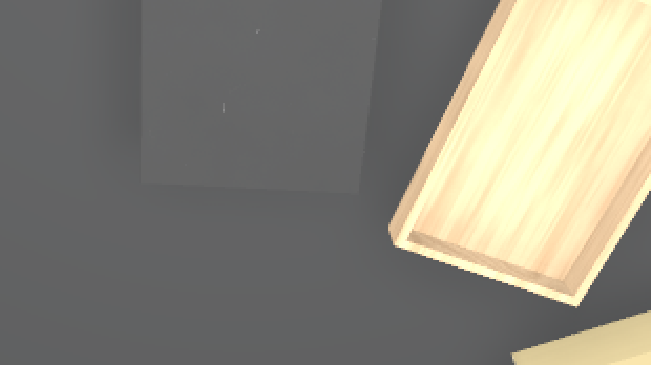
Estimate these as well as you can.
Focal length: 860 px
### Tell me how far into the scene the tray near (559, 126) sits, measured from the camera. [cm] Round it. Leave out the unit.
46

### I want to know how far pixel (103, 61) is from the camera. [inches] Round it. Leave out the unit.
17

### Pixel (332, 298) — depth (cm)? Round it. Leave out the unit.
49

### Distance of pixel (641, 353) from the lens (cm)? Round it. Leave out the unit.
48

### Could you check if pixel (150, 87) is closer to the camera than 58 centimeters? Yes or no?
Yes.

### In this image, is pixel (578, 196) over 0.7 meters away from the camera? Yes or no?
No.

